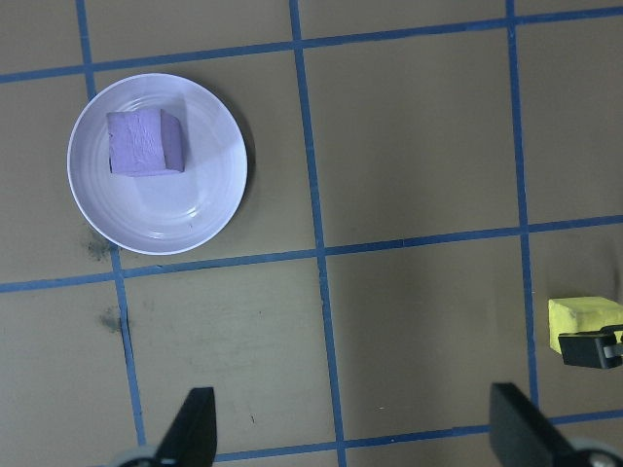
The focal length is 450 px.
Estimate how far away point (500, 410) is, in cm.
13.6
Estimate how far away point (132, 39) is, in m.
0.51
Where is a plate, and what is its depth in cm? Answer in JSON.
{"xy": [186, 209], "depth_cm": 51.8}
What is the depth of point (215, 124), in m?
0.51
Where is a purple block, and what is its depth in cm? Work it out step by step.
Position in the image: (143, 143)
Opposite edges: (109, 144), (183, 140)
Span in the image = √((183 - 109)² + (144 - 140)²) = 74 px
Real span ≈ 8.1 cm
Depth = focal length × real span / span in the image = 450 × 8.1 / 74 = 49.3 cm
